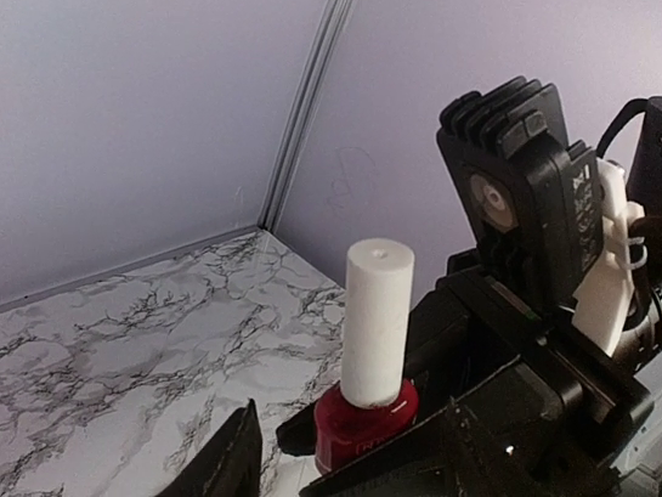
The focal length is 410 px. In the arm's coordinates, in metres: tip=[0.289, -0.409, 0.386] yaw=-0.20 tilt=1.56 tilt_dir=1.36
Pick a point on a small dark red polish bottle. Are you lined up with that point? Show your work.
Small dark red polish bottle: at (371, 406)
Where the gripper would land if lowered straight down: (318, 474)
Error right in the picture ≈ 0.007 m
Error up in the picture ≈ 0.011 m
Picture right, in the arm's axes = (cos(yaw), sin(yaw)) = (cos(-0.20), sin(-0.20)) = (0.980, -0.199)
Picture up, in the arm's axes = (-sin(yaw), cos(yaw)) = (0.199, 0.980)
Move = error right · picture right + error up · picture up = 0.007 · (0.980, -0.199) + 0.011 · (0.199, 0.980) = (0.009, 0.009) m
New position = tip + move = (0.289, -0.409) + (0.009, 0.009) = (0.298, -0.400) m
Length of the move = √(0.009² + 0.009²) = 0.013 m
Lined up (within 0.02 m)? 0.013 < 0.02, so yes
